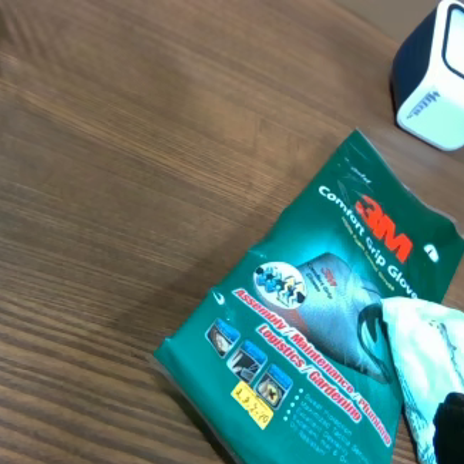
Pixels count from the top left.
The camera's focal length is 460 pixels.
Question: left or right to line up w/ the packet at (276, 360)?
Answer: Right

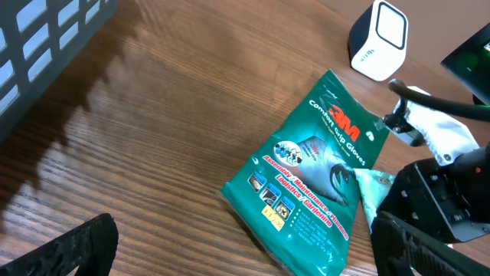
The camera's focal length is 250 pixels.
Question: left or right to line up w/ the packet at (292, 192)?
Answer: Right

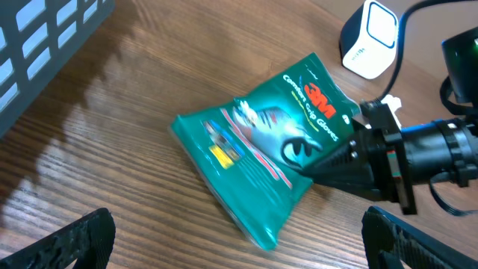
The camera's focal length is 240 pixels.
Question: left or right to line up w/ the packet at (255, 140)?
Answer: Right

